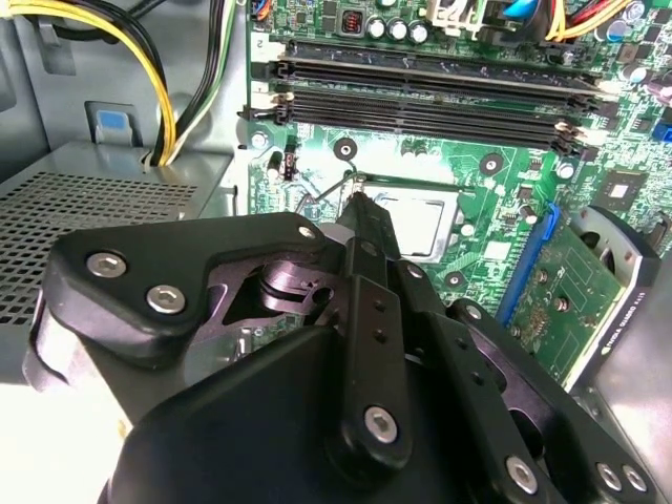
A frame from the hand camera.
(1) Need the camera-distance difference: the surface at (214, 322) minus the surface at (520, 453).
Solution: The surface at (214, 322) is 2.7 cm farther back.
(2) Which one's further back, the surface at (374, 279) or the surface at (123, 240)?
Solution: The surface at (374, 279), I'd say.
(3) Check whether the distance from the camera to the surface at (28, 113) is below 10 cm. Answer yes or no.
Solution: no
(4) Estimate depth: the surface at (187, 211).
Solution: 16.9 cm or so.
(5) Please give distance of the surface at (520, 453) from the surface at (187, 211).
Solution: Roughly 14.4 cm.
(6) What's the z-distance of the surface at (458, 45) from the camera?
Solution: That's 18.3 cm.
